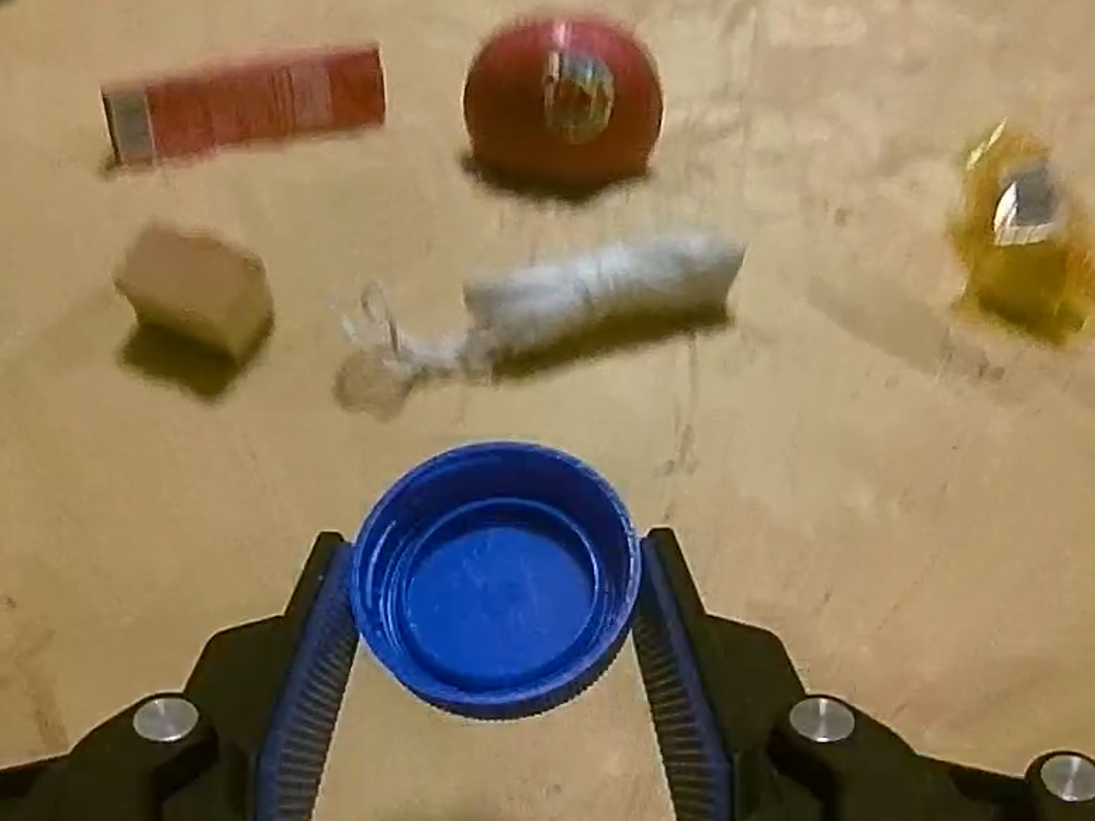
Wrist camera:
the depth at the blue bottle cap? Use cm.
10.6 cm, roughly.

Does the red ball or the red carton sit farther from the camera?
The red carton is more distant.

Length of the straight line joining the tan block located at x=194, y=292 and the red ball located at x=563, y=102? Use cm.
They're about 14.7 cm apart.

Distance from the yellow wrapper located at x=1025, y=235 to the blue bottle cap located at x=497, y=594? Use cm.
I'd say 24.3 cm.

